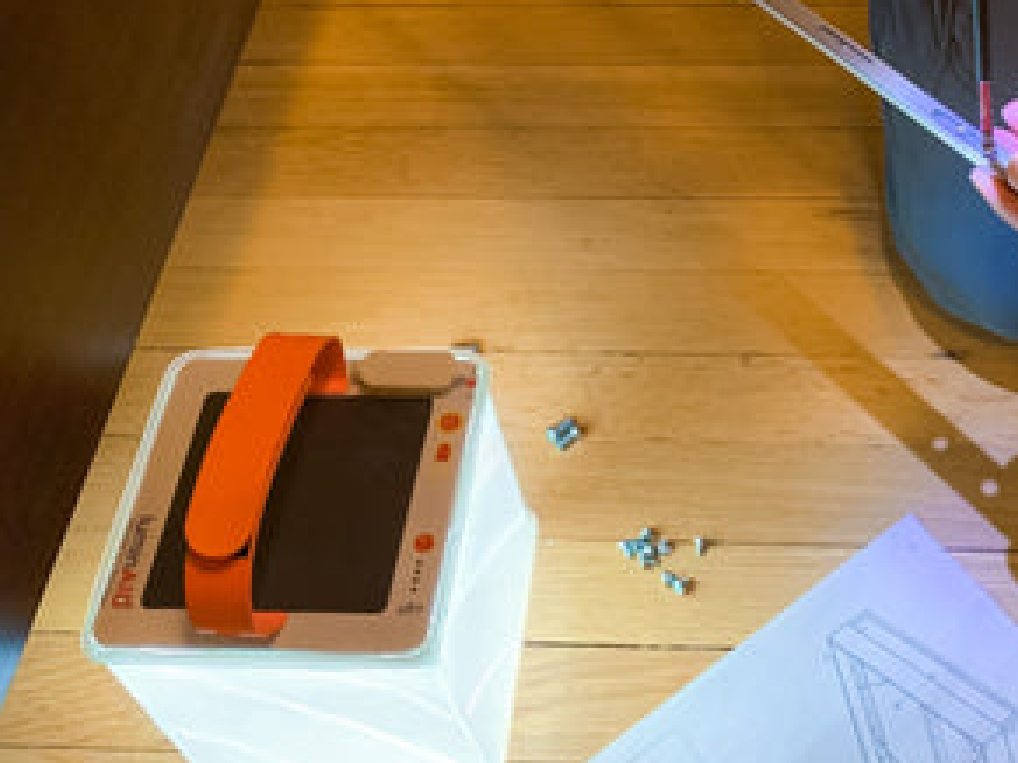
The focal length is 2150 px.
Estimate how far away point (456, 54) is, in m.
1.173
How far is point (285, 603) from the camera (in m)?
0.811
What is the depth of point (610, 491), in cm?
98.0
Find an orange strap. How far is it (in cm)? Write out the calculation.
Location: (250, 477)
Endpoints: (201, 631), (295, 337)
Size in the image = √((295 − 201)² + (631 − 337)²) = 309 px
Real size ≈ 11.6 cm
Distance from the camera = focal length × real size / size in the image = 2150 × 11.6 / 309 = 80.7 cm
